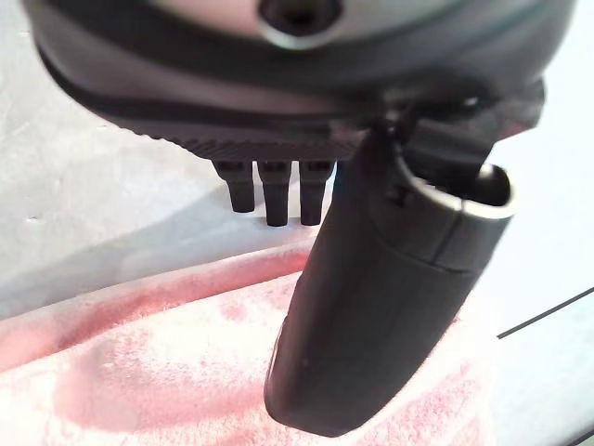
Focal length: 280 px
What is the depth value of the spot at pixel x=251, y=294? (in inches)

6.5 in

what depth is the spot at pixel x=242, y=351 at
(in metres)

0.157 m

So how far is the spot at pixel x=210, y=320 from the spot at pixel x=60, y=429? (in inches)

3.7 in

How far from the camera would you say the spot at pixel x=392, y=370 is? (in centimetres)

6.5 cm

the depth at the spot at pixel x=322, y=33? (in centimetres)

4.3 cm

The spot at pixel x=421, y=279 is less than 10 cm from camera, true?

Yes

